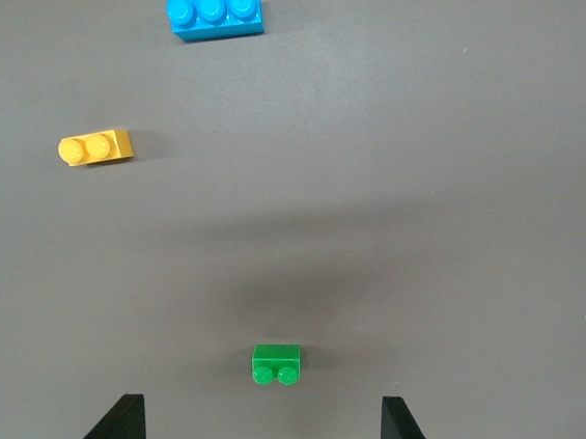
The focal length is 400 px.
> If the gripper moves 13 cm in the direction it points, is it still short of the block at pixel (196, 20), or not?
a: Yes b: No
a: Yes
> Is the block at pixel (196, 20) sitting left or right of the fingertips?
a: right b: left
b: left
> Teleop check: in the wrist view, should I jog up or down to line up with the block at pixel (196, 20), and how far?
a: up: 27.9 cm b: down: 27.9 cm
a: up: 27.9 cm
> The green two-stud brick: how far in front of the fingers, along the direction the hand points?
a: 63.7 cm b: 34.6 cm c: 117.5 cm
b: 34.6 cm
